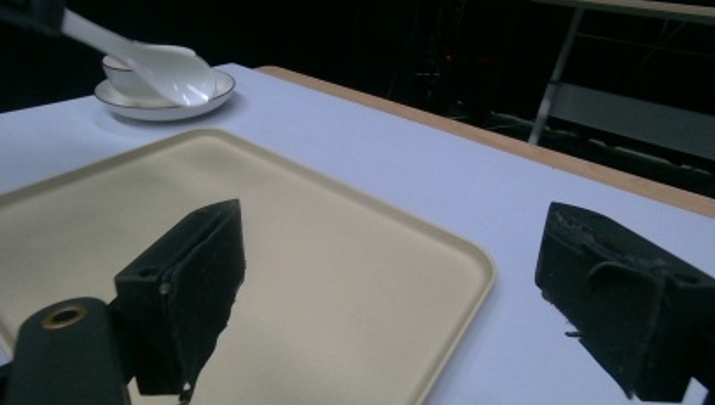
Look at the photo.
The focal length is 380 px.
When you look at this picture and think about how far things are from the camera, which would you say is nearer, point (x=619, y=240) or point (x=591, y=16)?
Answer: point (x=619, y=240)
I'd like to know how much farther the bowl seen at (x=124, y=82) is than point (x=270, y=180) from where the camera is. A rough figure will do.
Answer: ~8 cm
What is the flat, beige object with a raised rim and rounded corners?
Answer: A tray.
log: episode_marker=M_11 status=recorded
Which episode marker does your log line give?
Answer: The episode marker is M_11.
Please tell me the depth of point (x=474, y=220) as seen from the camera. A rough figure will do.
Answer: ~36 cm
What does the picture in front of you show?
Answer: It shows a beige tray on a white table, with white dishes and a white spoon near the far left and dark gripper fingers in the foreground.
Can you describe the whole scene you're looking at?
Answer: A white table with a wooden edge holds an empty beige tray and some white dishes with dark rims. A white spoon, held by something dark, reaches in from the upper left, and two dark gripper fingers frame the foreground. The background is mostly dark, with a table or shelf frame on the right.
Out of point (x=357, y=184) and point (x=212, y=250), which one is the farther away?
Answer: point (x=357, y=184)
